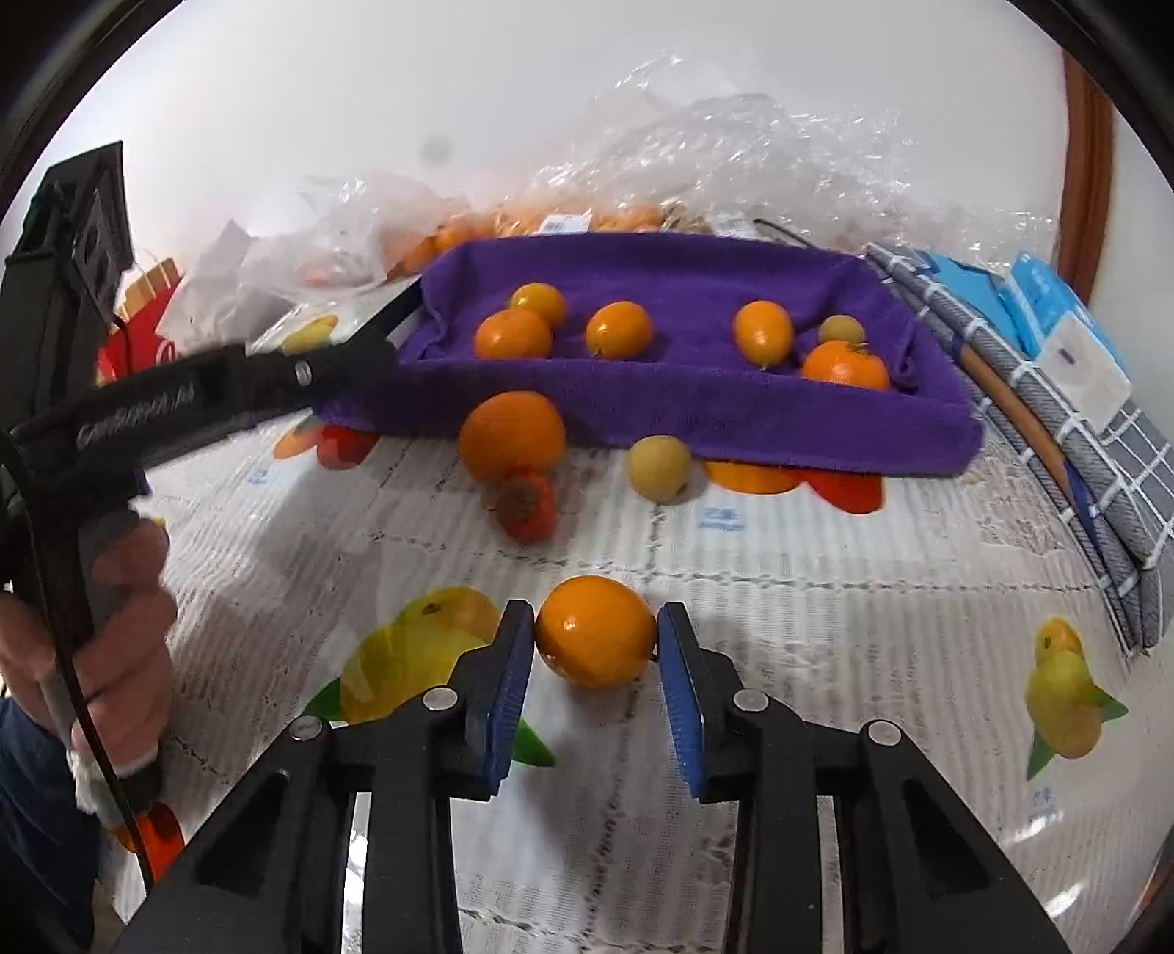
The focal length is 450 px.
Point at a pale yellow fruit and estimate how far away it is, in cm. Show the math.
Pixel: (658, 465)
Edge pixels: (658, 436), (658, 503)
Apparent size = 503 − 436 = 67 px
Real size ≈ 2.5 cm
Distance from the camera = focal length × real size / apparent size = 450 × 2.5 / 67 = 16.8 cm
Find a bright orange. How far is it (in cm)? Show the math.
Pixel: (596, 630)
Edge pixels: (542, 606), (649, 659)
Apparent size = √((649 − 542)² + (659 − 606)²) = 119 px
Real size ≈ 3.1 cm
Distance from the camera = focal length × real size / apparent size = 450 × 3.1 / 119 = 11.7 cm
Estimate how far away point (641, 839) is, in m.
0.093
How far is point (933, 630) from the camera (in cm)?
12.3
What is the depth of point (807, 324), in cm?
24.8
